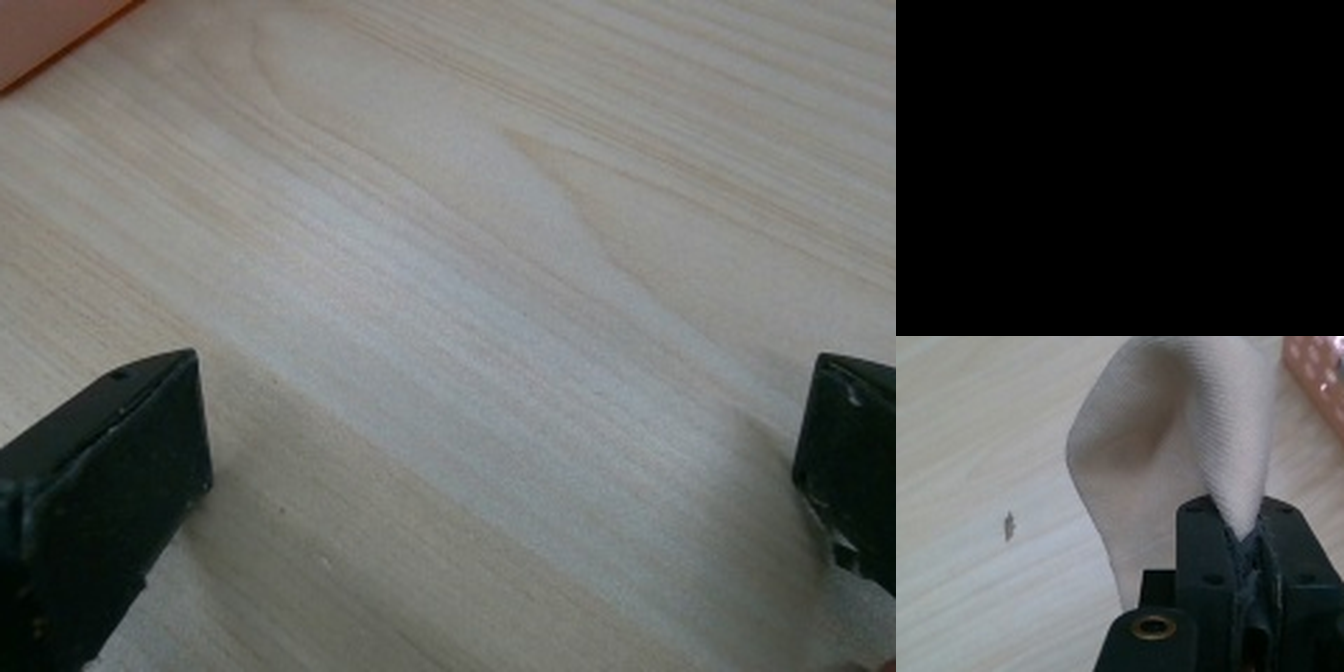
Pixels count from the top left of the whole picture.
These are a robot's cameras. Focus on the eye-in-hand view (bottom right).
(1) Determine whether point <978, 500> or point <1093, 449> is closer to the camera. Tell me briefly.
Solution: That's point <1093, 449>.
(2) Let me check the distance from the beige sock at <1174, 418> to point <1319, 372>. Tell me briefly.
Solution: Just about 17.9 centimeters.
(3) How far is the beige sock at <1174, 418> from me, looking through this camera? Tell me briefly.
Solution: About 13.4 centimeters.
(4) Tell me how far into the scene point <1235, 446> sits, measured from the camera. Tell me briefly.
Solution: Its depth is about 10.5 centimeters.
